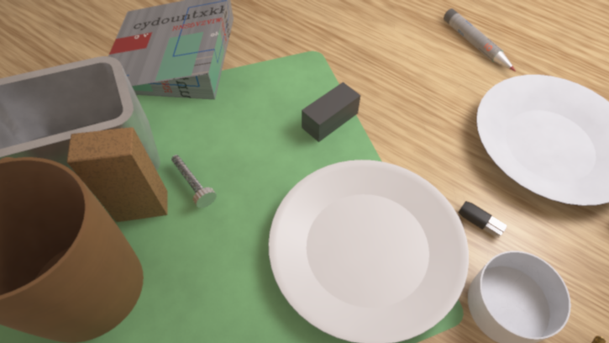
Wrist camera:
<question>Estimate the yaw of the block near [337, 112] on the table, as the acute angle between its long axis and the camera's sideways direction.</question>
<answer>43 degrees.</answer>
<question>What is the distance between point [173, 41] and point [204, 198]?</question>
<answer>193 millimetres.</answer>
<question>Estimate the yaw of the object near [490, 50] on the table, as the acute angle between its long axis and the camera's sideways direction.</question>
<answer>58 degrees.</answer>
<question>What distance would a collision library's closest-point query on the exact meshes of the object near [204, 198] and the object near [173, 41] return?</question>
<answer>79 millimetres.</answer>
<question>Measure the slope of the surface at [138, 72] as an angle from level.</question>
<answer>16 degrees.</answer>
